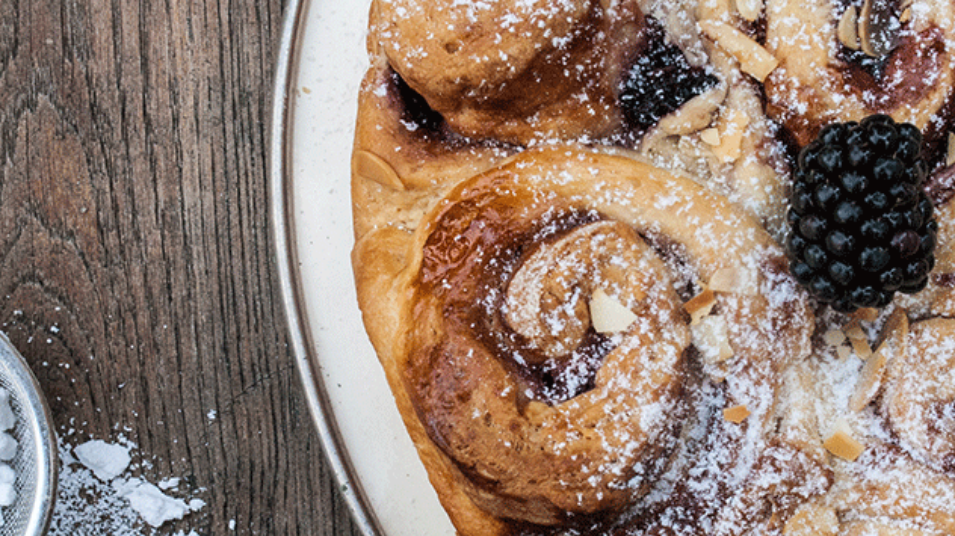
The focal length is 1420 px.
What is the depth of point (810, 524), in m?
0.23
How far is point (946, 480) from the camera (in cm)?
22.7
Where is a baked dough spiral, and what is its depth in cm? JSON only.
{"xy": [547, 348], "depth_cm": 22.0}
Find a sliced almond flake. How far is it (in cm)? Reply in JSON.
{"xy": [741, 49], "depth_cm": 22.8}
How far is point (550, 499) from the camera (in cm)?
22.4
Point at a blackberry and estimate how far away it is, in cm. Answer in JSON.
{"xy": [862, 215], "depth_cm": 21.1}
